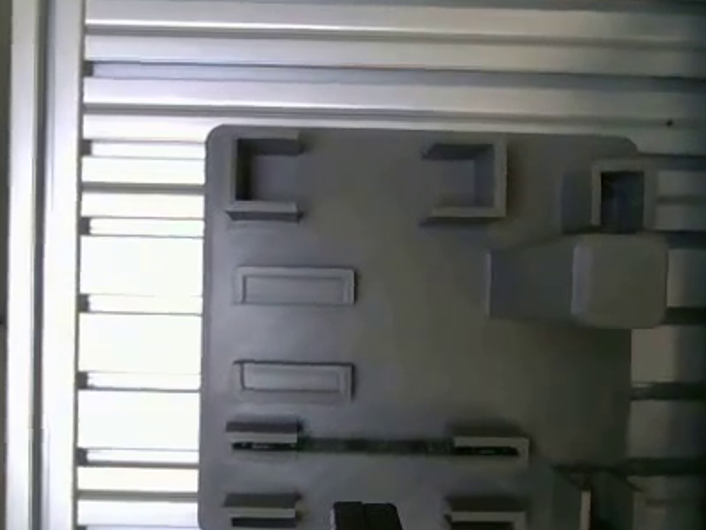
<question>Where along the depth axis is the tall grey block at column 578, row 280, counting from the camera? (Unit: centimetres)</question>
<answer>22.1</answer>
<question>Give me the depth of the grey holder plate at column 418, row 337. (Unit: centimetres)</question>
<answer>35.0</answer>
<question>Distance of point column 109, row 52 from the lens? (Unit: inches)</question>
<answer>14.1</answer>
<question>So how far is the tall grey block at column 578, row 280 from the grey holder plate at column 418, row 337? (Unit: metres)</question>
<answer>0.138</answer>
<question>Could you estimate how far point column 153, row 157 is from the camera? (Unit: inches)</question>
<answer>14.0</answer>
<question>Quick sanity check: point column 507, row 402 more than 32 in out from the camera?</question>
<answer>No</answer>
